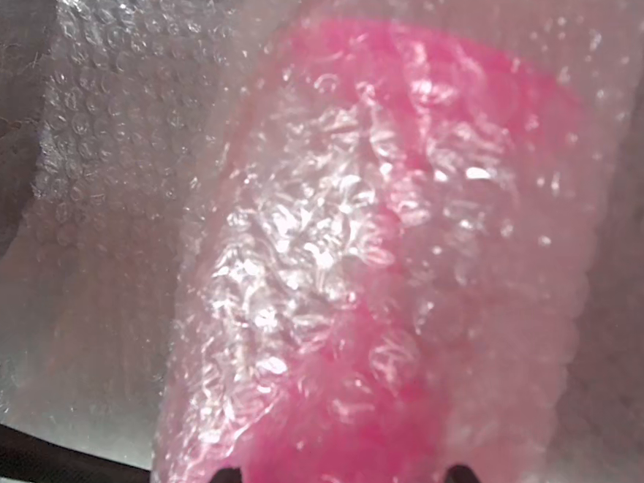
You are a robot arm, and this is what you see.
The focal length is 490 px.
> Give me the direct distance from the surface at (221, 337) to the surface at (300, 386).
Estimated: 2.3cm.
> I need to know which of the surface at (68, 349) and the surface at (614, 267) is farther from the camera.
I'd go with the surface at (68, 349).
> How much distance separates the camera from the surface at (640, 441)?
Roughly 13.8cm from the viewpoint.
> At what distance from the camera does the surface at (300, 386) appear?
I'd estimate 10.6cm.
